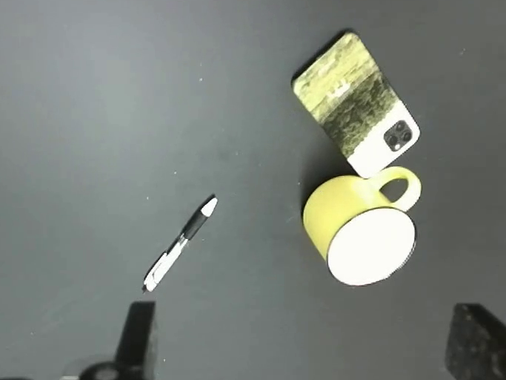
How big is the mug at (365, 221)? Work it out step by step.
Physical span ≈ 11.1 cm
Endpoints: (357, 177), (376, 280)
Apparent span = √((376 - 357)² + (280 - 177)²) = 105 px
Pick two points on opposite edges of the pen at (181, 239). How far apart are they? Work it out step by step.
Physical span ≈ 13.7 cm
Endpoints: (143, 290), (215, 196)
Apparent span = √((215 - 143)² + (290 - 196)²) = 118 px
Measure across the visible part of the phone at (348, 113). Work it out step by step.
Physical span ≈ 7.4 cm
Endpoints: (326, 131), (387, 82)
Apparent span = √((387 - 326)² + (131 - 82)²) = 78 px
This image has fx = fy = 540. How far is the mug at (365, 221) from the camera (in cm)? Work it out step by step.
Depth = focal length × physical span / apparent span = 540 × 11.1 / 105 = 57.1 cm
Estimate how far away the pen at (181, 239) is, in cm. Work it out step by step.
Depth = focal length × physical span / apparent span = 540 × 13.7 / 118 = 62.7 cm
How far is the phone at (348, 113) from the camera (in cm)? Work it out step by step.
Depth = focal length × physical span / apparent span = 540 × 7.4 / 78 = 51.2 cm
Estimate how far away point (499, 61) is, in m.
0.56
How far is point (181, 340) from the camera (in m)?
0.68
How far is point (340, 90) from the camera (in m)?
0.53
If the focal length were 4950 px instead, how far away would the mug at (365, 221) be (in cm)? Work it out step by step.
Depth = focal length × physical span / apparent span = 4950 × 11.1 / 105 = 523.3 cm
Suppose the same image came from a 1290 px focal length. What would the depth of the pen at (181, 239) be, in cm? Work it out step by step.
Depth = focal length × physical span / apparent span = 1290 × 13.7 / 118 = 149.8 cm
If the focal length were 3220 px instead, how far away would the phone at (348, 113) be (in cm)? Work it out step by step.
Depth = focal length × physical span / apparent span = 3220 × 7.4 / 78 = 305.5 cm
